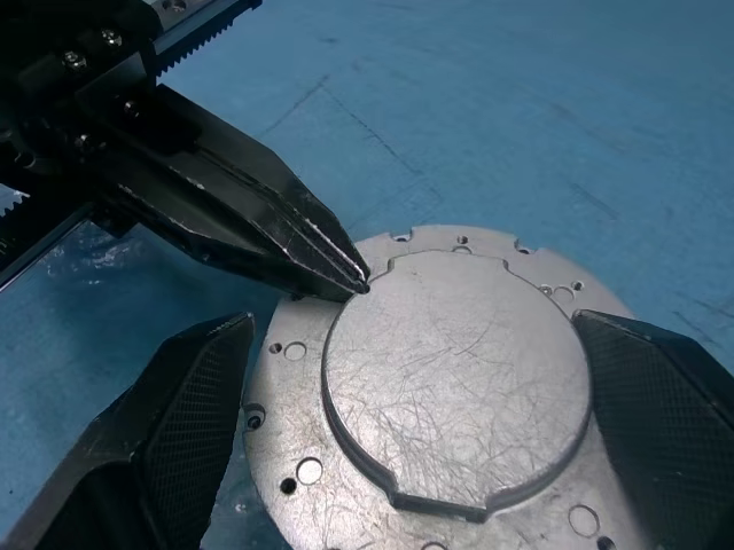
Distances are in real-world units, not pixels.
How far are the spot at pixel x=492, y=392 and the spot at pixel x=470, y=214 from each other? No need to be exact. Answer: 104 millimetres or so.
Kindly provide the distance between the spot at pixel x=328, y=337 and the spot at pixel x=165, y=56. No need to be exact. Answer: Roughly 87 millimetres.
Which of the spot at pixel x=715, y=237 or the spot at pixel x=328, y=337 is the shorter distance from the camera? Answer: The nearer one is the spot at pixel x=328, y=337.
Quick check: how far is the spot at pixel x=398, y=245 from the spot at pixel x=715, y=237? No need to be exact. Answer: Around 134 millimetres, point to point.
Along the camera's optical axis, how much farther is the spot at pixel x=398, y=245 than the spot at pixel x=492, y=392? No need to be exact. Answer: 25 millimetres, approximately.
